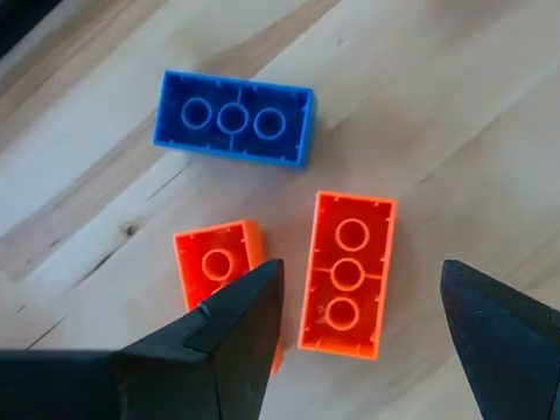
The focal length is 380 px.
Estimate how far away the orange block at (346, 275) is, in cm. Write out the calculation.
True size ≈ 6.1 cm
Edge pixels: (337, 354), (357, 196)
Size in the image = √((357 - 337)² + (354 - 196)²) = 159 px
Distance from the camera = focal length · true size / size in the image = 380 · 6.1 / 159 = 14.6 cm
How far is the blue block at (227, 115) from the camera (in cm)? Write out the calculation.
True size ≈ 6.5 cm
Edge pixels: (159, 105), (312, 129)
Size in the image = √((312 - 159)² + (129 - 105)²) = 155 px
Distance from the camera = focal length · true size / size in the image = 380 · 6.5 / 155 = 15.9 cm
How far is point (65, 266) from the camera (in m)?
0.182
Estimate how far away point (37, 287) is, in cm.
18.3
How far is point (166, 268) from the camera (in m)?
0.177
